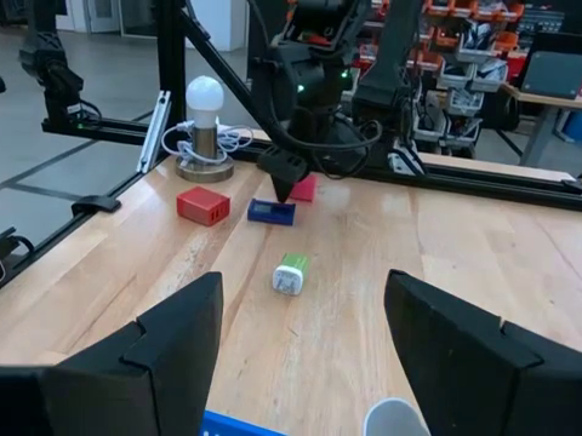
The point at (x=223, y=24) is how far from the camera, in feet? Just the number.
16
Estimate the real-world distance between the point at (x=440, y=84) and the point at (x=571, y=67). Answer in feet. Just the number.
2
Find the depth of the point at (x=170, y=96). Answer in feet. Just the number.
2
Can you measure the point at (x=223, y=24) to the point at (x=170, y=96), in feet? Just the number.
16
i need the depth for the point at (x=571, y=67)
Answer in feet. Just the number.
6
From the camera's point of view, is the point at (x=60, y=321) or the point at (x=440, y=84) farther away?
point at (x=440, y=84)
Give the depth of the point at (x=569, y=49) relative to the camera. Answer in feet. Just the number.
6
